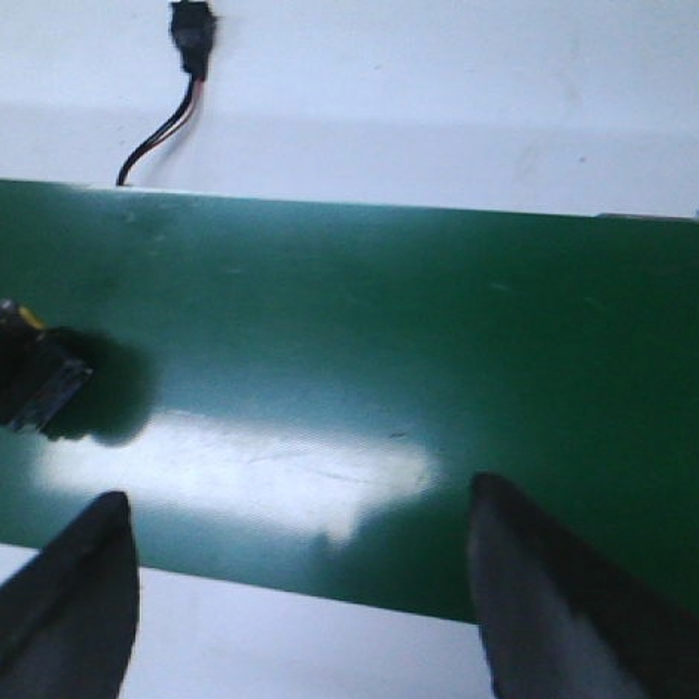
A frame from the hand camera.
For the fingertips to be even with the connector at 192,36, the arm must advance 11.9 inches.
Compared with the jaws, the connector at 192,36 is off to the left.
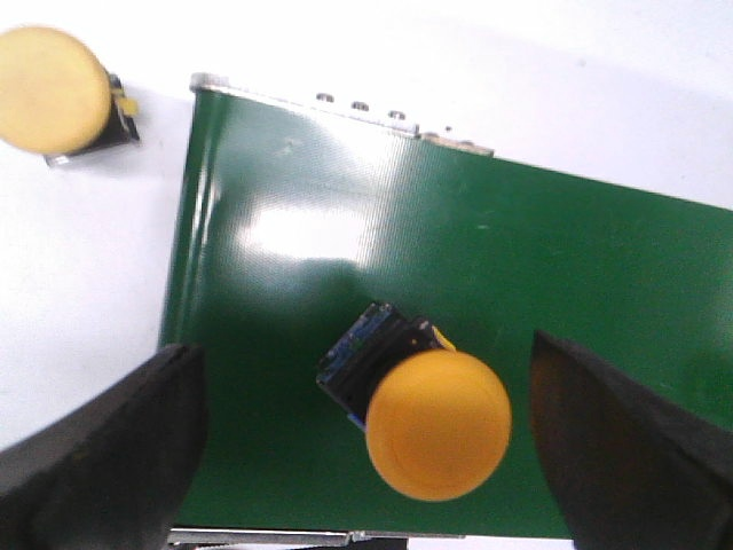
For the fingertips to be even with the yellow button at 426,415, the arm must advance 0.6 inches.
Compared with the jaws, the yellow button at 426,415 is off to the right.
